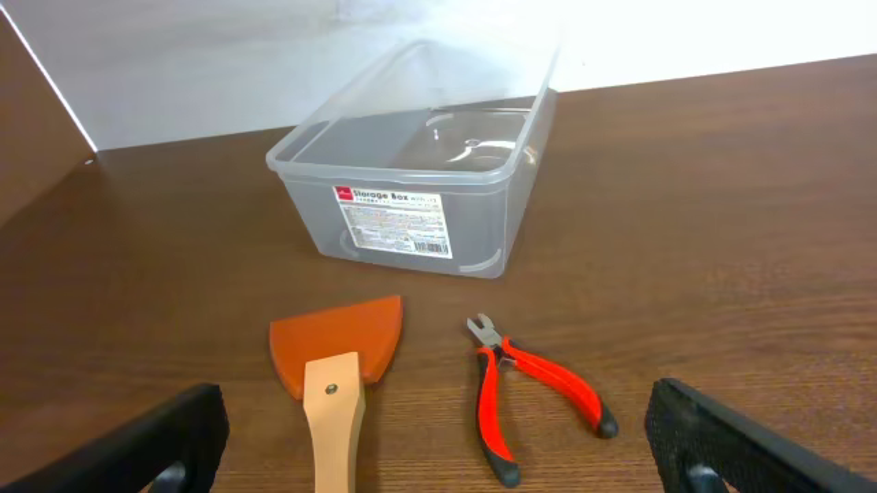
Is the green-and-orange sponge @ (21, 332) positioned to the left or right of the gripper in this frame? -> Green-and-orange sponge not found
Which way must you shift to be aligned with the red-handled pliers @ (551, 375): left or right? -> Right
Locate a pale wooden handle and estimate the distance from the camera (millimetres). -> (335, 418), 252mm
